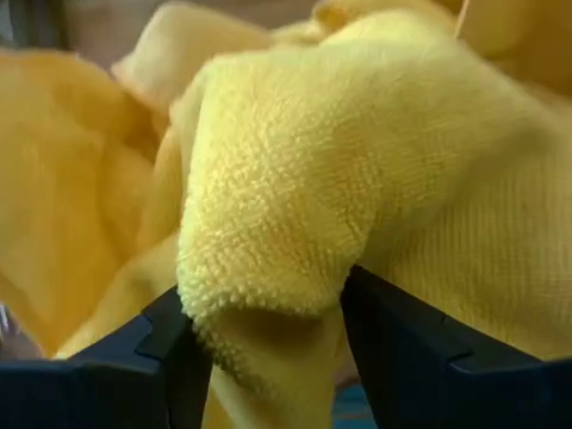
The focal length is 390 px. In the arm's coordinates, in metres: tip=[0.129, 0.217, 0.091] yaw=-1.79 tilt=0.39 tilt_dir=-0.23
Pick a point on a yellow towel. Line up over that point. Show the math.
Yellow towel: pixel (344, 204)
Spot straight below the gripper: (286, 285)
Error right in the image ≈ 0.011 m
Error up in the image ≈ 0.021 m
Image right, in the arm's axes = (cos(yaw), sin(yaw)) = (cos(-1.79), sin(-1.79)) = (-0.217, -0.976)
Image up, in the arm's axes = (-sin(yaw), cos(yaw)) = (0.976, -0.217)
Move = error right × image right + error up × image up = 0.011 × (-0.217, -0.976) + 0.021 × (0.976, -0.217) = (0.018, -0.015) m
New position = tip + move = (0.129, 0.217) + (0.018, -0.015) = (0.147, 0.202) m
Length of the move = √(0.018² + (-0.015)²) = 0.023 m
Lined up to begin with (within 0.02 m)? 0.023 ≥ 0.02, so no
